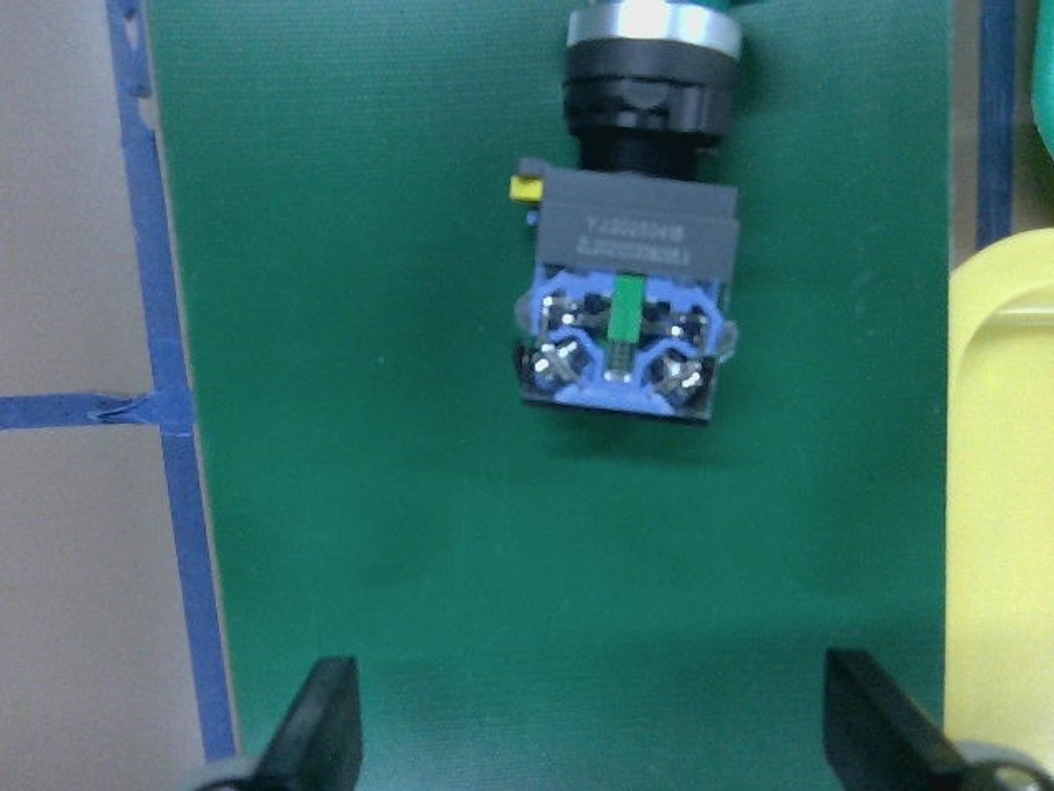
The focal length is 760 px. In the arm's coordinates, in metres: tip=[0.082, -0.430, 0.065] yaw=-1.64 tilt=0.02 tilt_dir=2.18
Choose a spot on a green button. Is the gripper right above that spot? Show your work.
Green button: at (626, 279)
Spot straight below the gripper: (588, 676)
Offset right in the image ≈ 0.005 m
Offset up in the image ≈ 0.082 m
Image right, in the arm's axes = (cos(yaw), sin(yaw)) = (cos(-1.64), sin(-1.64)) = (-0.069, -0.998)
Image up, in the arm's axes = (-sin(yaw), cos(yaw)) = (0.998, -0.069)
Move = offset right × image right + offset up × image up = 0.005 × (-0.069, -0.998) + 0.082 × (0.998, -0.069) = (0.081, -0.011) m
Goal = tip + move = (0.082, -0.430) + (0.081, -0.011) = (0.163, -0.441) m
Length of the move = √(0.081² + (-0.011)²) = 0.082 m
Lined up (within 0.02 m)? 0.082 ≥ 0.02, so no
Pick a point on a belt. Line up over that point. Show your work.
Belt: at (379, 495)
Spot straight below the gripper: (588, 676)
Offset right in the image ≈ -0.042 m
Offset up in the image ≈ 0.040 m
Image right, in the arm's axes = (cos(yaw), sin(yaw)) = (cos(-1.64), sin(-1.64)) = (-0.069, -0.998)
Image up, in the arm's axes = (-sin(yaw), cos(yaw)) = (0.998, -0.069)
Move = offset right × image right + offset up × image up = -0.042 × (-0.069, -0.998) + 0.040 × (0.998, -0.069) = (0.043, 0.039) m
Goal = tip + move = (0.082, -0.430) + (0.043, 0.039) = (0.125, -0.391) m
Length of the move = √(0.043² + 0.039²) = 0.058 m
Lined up to begin with (within 0.02 m)? 0.058 ≥ 0.02, so no
